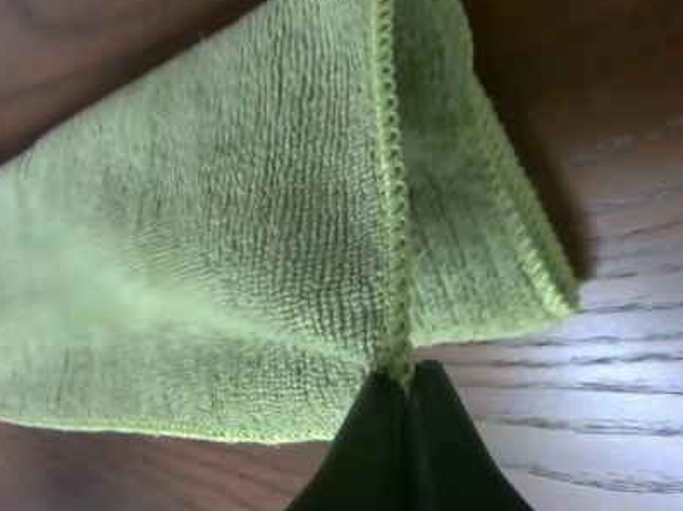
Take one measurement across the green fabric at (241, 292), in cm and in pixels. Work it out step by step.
Physical size: about 11.4 cm
Endpoints: (135, 83), (315, 437)
Size in pixels = sqrt((315 - 135)^2 + (437 - 83)^2) = 397 px
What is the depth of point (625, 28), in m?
0.105
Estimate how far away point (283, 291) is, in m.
0.121
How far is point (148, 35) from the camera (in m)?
0.178
